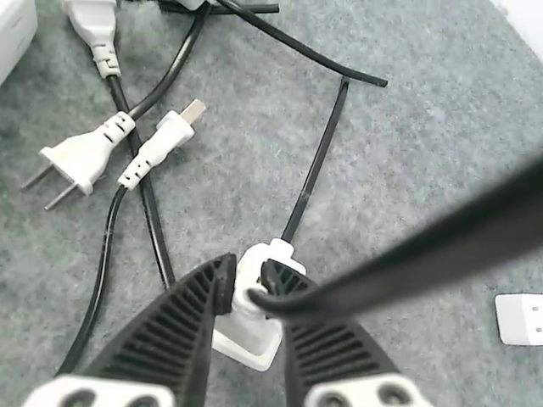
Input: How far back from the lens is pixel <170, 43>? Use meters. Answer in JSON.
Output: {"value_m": 0.206}
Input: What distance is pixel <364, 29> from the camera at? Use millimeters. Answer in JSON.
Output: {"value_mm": 272}
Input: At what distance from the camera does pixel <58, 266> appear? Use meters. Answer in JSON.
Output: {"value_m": 0.156}
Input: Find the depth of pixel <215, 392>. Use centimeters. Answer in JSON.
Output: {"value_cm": 16.6}
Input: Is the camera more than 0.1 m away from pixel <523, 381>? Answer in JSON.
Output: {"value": true}
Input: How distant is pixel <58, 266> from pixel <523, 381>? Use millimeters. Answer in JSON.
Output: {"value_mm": 269}
